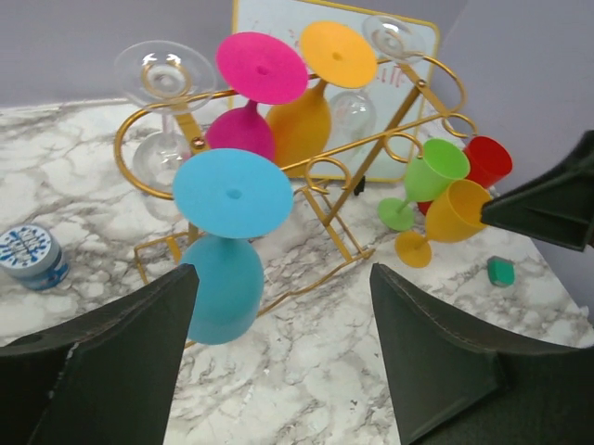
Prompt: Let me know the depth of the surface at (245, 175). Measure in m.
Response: 0.241 metres

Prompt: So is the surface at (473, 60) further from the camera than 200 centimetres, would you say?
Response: No

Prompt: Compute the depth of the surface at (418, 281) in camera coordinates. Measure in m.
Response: 0.643 metres

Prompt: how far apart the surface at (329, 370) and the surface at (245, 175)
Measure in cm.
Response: 38.5 centimetres

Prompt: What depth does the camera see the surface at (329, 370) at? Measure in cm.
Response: 52.9 centimetres

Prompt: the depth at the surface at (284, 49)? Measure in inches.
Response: 12.0 inches

